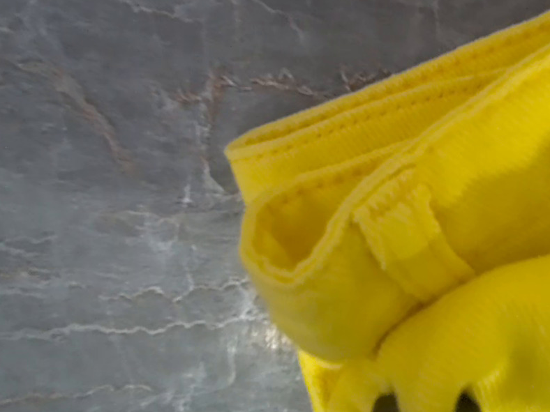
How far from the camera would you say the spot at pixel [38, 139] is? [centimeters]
13.0
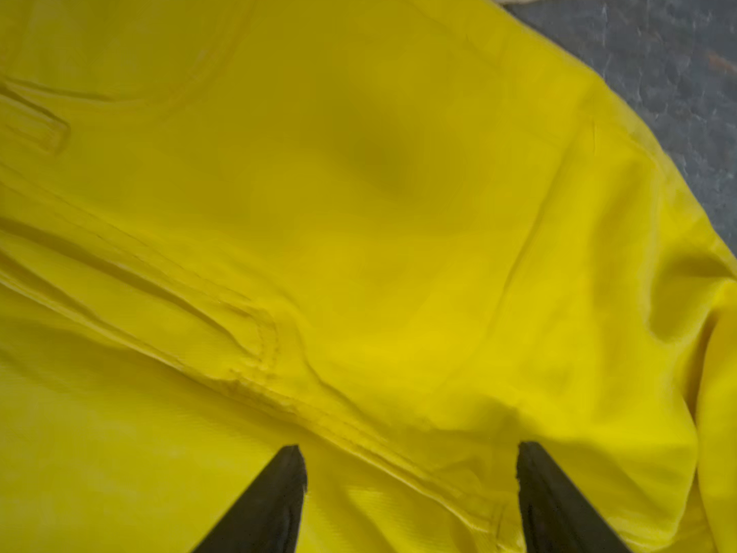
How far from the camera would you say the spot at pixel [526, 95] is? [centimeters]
17.1
